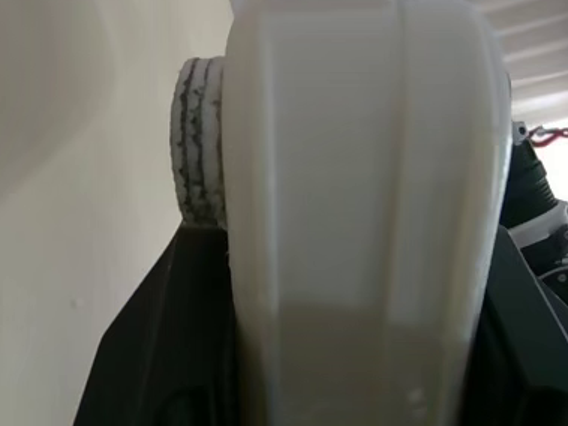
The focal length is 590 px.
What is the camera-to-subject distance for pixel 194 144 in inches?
2.52

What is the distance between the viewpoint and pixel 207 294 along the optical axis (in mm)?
62

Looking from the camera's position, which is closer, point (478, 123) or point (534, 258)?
point (478, 123)

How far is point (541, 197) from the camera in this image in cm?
32.8

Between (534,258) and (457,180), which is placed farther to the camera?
(534,258)

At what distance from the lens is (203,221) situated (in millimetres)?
69

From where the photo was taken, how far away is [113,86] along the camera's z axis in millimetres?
243

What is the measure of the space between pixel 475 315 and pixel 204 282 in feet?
0.092

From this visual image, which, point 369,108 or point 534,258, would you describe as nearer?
point 369,108

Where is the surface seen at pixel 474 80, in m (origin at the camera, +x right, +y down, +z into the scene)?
(0.018, -0.012, 0.054)

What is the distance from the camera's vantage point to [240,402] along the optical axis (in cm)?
6.2

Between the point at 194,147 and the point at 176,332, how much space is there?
0.78 inches

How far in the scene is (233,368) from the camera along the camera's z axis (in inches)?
2.33

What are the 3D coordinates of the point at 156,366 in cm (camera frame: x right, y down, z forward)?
(-1.2, 1.4, 5.5)

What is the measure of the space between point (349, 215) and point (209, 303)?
0.017m

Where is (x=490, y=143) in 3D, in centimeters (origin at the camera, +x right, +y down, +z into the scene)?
(1.9, -0.7, 5.4)

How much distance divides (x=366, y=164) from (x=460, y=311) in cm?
1.7

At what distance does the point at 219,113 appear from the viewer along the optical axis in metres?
0.063

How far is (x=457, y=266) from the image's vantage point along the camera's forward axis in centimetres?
5.7

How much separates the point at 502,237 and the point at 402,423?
0.085 feet

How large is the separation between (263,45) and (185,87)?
0.015 metres
